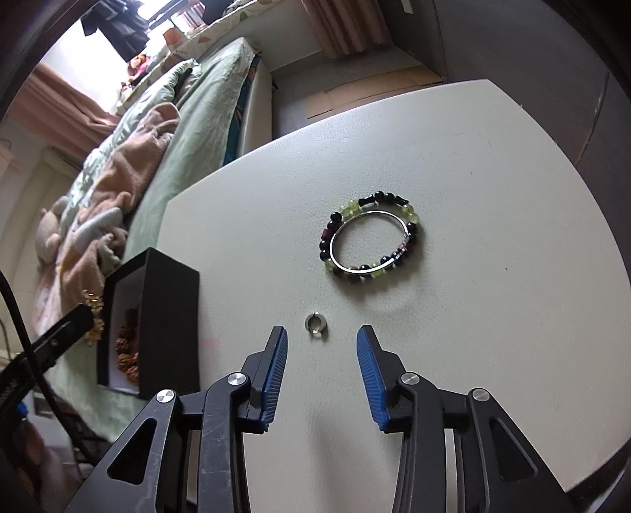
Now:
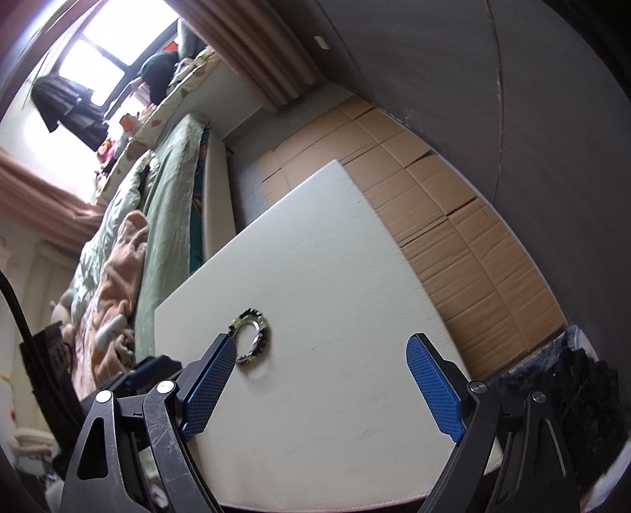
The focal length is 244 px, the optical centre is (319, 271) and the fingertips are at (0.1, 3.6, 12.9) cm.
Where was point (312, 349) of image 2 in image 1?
[501, 268]
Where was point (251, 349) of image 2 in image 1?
[392, 254]
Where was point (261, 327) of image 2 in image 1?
[410, 221]
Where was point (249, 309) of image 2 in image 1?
[379, 194]
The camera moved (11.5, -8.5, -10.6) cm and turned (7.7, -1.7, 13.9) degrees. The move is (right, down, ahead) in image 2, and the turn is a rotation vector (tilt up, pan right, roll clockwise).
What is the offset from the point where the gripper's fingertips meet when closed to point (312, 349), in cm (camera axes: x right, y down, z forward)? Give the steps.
Same point in image 1: (501, 268)
Lens distortion: too large to triangulate
Depth ≈ 21.6 cm
Right of the camera ≈ -0.6 cm
Down from the camera ≈ 7.2 cm
From the fingertips = (right, down, depth) - fingertips = (-0.6, 7.2, 21.6) - (0.1, 3.6, 12.9) = (-0.7, 3.6, 8.7) cm
Would closing now pinch that exact spot? no
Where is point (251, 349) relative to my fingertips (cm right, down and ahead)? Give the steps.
Same point in image 1: (392, 254)
Lens distortion: small
Corrected for the turn = (392, 254) rotated by (-7.7, 1.7, -13.9) degrees = (397, 269)
Parallax in x = 397 - 251 = 146 px
Pixels from centre = 397 - 319 = 78 px
Depth = (focal length * move right - pixels from centre * move ahead) / parallax = (244 * 11.5 - 78 * (-10.6)) / 146 = (2806 - (-826.8)) / 146 = 3632.8 / 146 = 24.9 cm
Right of the camera ≈ -7.3 cm
Down from the camera ≈ 8.5 cm
From the fingertips = (right, down, depth) - fingertips = (-7.3, 8.5, 24.9) - (0.1, 3.6, 12.9) = (-7.4, 4.9, 12.0) cm
Would closing now pinch that exact spot? no
